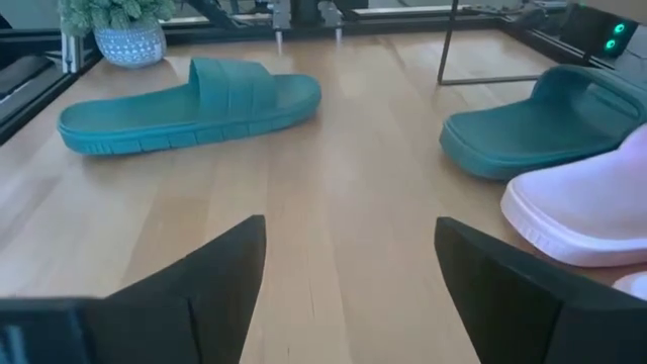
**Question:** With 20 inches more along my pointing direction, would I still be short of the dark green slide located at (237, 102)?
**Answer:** no

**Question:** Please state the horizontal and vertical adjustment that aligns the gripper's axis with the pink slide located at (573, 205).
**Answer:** 16.3 centimeters right and 3.9 centimeters down

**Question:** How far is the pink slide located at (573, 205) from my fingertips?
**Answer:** around 20.0 centimeters

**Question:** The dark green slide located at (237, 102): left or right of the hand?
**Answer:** left

